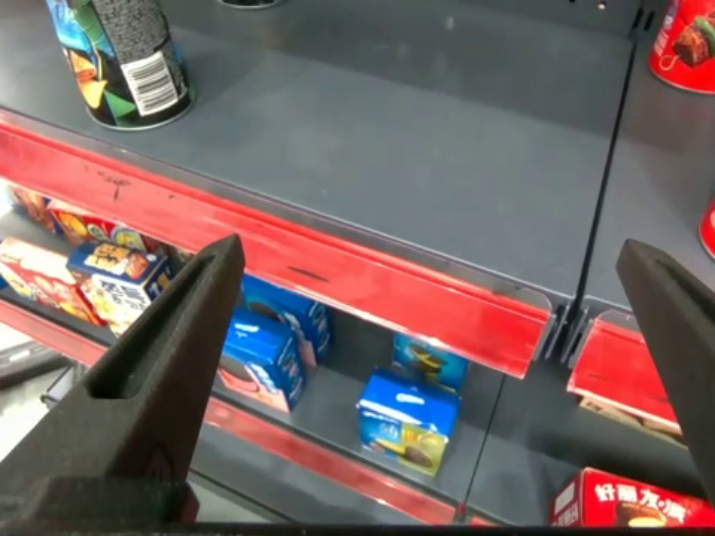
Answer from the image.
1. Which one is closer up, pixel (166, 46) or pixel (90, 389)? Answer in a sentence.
Comparing pixel (166, 46) and pixel (90, 389), the smaller distance from the camera belongs to pixel (90, 389).
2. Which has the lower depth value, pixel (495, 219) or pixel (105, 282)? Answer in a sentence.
Between pixel (495, 219) and pixel (105, 282), the one more in the foreground is pixel (495, 219).
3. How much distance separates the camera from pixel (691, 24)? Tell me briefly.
Looking through the camera, pixel (691, 24) is about 30.4 cm away.
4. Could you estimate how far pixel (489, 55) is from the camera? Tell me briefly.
Measured from the camera, pixel (489, 55) is 37.1 cm away.
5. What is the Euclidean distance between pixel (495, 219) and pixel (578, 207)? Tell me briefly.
distance from pixel (495, 219) to pixel (578, 207) is roughly 4.9 cm
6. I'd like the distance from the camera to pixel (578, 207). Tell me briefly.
The camera depth at pixel (578, 207) is 26.0 cm.
